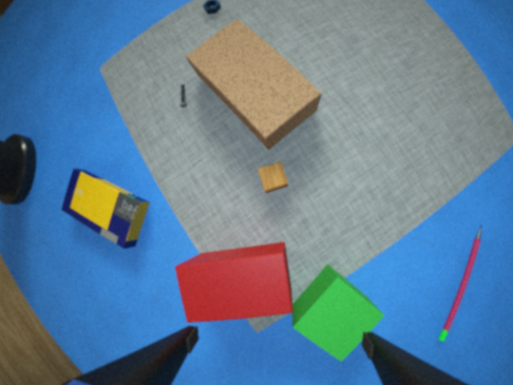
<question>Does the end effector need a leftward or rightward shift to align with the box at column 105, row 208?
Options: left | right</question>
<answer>left</answer>
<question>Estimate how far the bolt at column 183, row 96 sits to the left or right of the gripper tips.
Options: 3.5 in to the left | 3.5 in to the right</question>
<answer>3.5 in to the left</answer>
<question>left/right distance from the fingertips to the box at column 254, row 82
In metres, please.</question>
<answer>0.020 m to the left.</answer>
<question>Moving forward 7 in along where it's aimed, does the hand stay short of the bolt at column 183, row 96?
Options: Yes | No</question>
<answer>No</answer>
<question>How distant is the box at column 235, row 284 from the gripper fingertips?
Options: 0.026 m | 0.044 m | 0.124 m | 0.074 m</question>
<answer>0.044 m</answer>
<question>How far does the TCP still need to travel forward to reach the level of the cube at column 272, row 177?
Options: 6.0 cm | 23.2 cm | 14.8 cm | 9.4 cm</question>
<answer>6.0 cm</answer>
